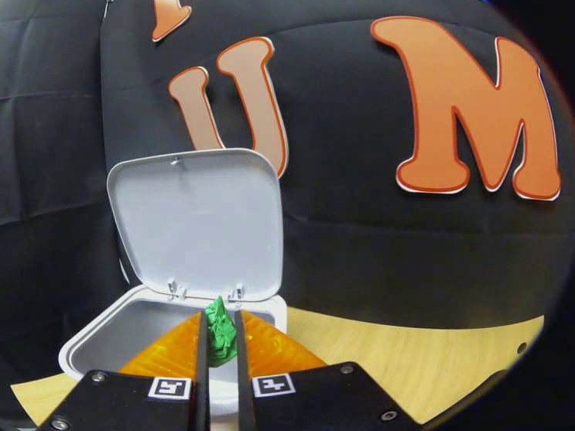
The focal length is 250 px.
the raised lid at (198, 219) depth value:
9.6 in
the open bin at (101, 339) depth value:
7.5 in
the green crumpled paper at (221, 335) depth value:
4.7 in
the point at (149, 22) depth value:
15.0 in
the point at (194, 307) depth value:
11.2 in
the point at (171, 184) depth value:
8.8 in
